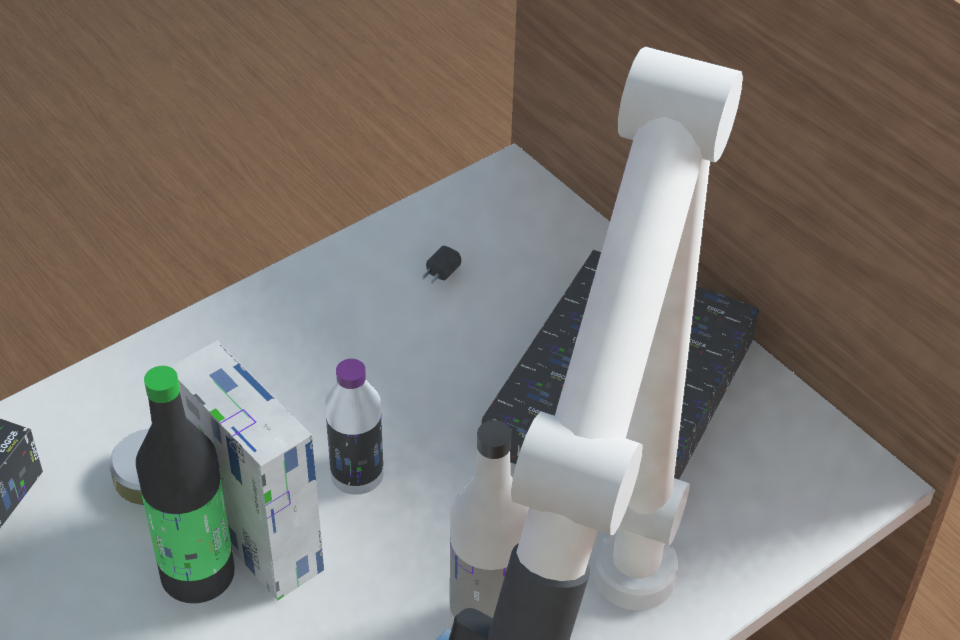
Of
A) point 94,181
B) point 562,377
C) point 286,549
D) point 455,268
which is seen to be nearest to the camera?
point 286,549

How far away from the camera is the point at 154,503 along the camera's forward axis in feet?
5.013

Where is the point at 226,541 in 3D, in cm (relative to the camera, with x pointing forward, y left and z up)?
(161.3, 25.2, -22.0)

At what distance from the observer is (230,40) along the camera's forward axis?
3.538 meters

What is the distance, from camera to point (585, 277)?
6.207 ft

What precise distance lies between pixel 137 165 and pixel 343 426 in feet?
5.685

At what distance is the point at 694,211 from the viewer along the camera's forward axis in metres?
1.187

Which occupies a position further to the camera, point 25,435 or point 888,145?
point 25,435

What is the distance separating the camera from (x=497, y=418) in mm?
1741

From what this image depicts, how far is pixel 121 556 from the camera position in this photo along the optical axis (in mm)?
1678

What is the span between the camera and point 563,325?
1838 mm

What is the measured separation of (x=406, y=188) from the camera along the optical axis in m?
3.214

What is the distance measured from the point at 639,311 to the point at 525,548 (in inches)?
6.93

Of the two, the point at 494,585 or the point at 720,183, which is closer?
the point at 494,585

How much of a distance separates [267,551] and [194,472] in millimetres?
133

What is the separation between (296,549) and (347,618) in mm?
90

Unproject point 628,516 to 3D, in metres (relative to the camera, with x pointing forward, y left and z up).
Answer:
(1.553, -0.142, -0.188)

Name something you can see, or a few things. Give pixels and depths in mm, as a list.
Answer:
- bottle (354,430): 1661 mm
